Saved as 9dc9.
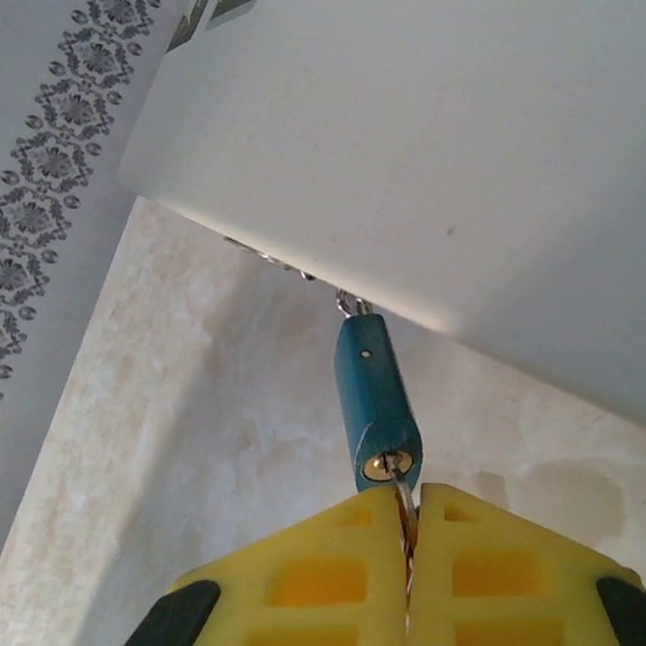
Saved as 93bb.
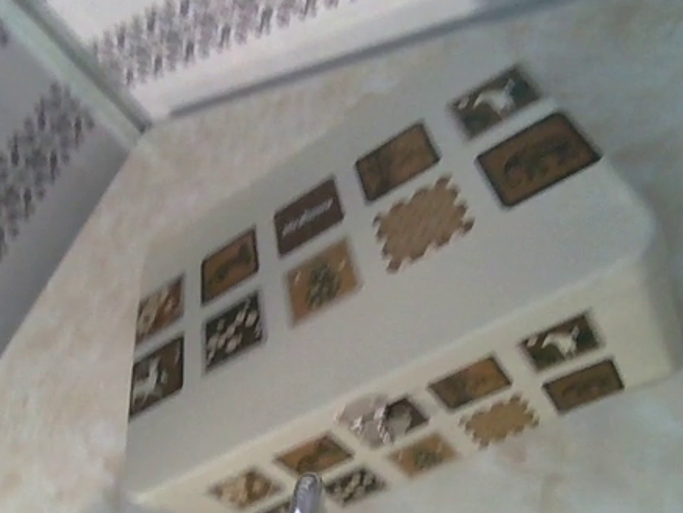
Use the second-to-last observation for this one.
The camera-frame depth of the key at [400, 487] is 8.8 cm.
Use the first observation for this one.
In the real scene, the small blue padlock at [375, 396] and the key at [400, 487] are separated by 1.4 cm, point to point.
